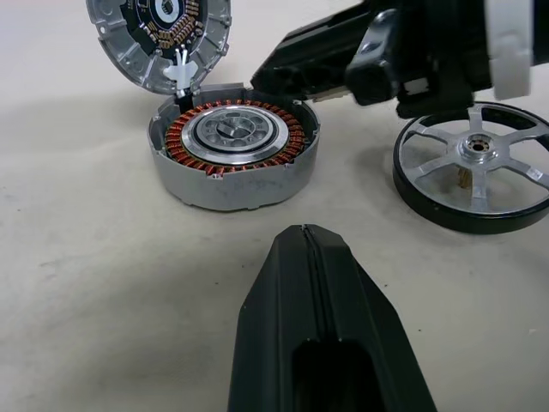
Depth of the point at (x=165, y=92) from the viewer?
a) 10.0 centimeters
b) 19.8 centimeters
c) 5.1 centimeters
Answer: b
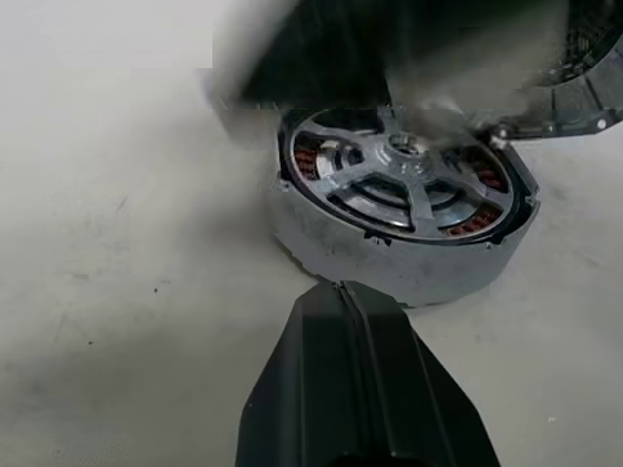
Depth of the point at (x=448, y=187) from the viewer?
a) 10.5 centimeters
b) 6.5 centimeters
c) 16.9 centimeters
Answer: c
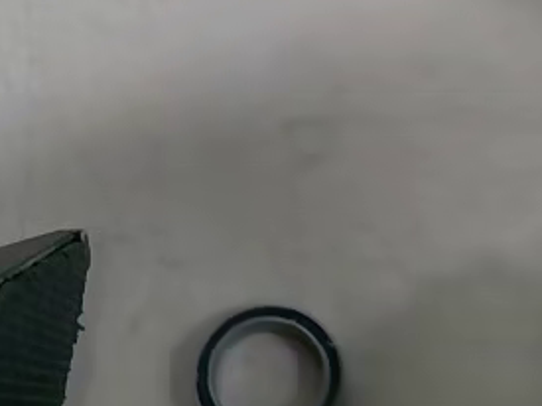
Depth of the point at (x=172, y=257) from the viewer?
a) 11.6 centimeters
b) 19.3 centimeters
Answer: a
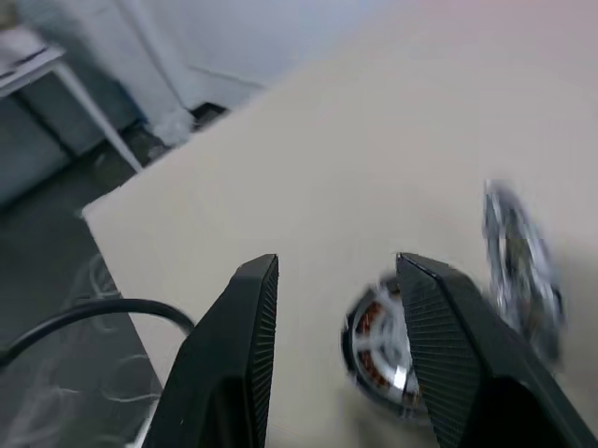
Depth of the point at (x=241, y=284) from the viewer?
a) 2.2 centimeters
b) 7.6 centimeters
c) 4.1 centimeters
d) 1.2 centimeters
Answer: b
